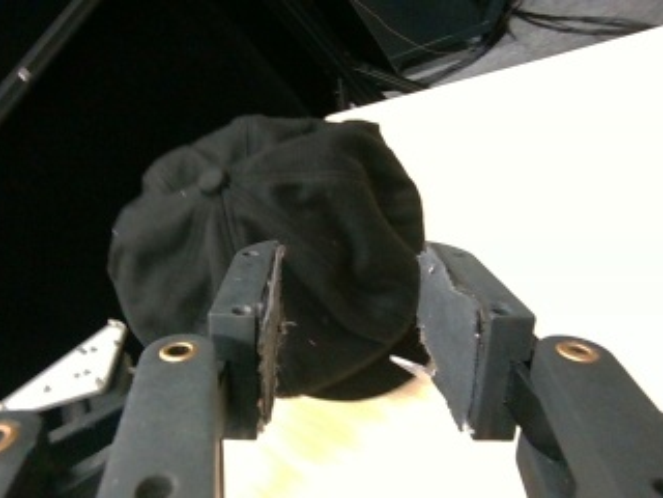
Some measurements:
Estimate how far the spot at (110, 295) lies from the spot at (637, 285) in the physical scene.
Approximately 1.258 m
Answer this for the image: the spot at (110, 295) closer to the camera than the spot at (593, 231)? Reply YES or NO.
NO
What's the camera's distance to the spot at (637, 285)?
Approximately 0.318 m
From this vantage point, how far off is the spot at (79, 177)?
Approximately 1.165 m
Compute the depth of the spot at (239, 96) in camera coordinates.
Approximately 1.460 m
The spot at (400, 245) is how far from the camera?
Approximately 0.297 m
